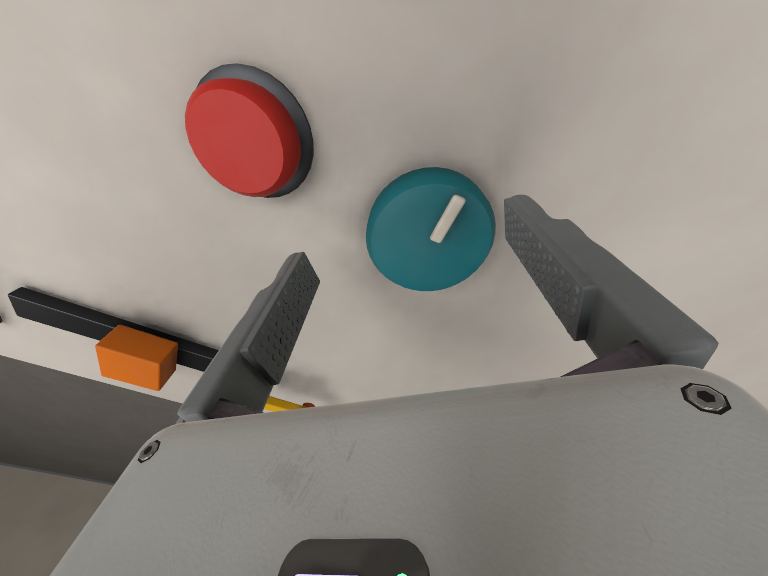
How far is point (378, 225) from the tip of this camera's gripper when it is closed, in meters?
0.029

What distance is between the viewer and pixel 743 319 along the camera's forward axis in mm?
226

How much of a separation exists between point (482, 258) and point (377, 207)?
0.249ft

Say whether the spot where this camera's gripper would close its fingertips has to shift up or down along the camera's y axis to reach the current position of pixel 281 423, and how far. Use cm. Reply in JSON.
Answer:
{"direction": "down", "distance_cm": 4.9}

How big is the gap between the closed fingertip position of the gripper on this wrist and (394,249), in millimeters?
30

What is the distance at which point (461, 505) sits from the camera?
3.4 centimetres

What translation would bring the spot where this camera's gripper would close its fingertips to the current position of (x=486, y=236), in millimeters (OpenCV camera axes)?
(54, -9, 23)

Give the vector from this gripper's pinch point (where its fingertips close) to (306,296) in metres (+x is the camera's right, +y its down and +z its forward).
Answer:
(-0.050, 0.027, -0.002)

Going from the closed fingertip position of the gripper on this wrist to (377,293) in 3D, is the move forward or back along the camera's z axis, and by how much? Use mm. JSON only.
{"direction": "forward", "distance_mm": 82}

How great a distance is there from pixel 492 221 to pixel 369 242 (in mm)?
77

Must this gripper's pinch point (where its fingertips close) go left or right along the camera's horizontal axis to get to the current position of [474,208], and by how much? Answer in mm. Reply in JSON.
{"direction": "right", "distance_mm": 43}

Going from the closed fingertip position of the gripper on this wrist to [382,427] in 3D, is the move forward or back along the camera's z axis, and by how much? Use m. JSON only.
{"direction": "back", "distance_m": 0.099}

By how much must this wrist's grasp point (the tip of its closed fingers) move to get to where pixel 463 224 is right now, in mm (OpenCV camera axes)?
(38, -15, 17)

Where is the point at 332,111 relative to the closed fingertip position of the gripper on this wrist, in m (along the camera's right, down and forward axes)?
(-0.038, -0.075, 0.005)

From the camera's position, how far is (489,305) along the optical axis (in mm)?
229

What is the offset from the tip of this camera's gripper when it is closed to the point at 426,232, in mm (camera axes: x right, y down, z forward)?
(17, -11, 21)

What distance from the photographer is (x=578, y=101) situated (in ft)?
0.465

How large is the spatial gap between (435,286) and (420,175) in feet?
0.247

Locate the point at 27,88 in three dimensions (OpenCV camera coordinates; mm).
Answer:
(-196, -110, 148)

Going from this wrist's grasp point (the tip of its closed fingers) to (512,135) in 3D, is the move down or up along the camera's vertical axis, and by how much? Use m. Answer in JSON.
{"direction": "up", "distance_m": 0.063}
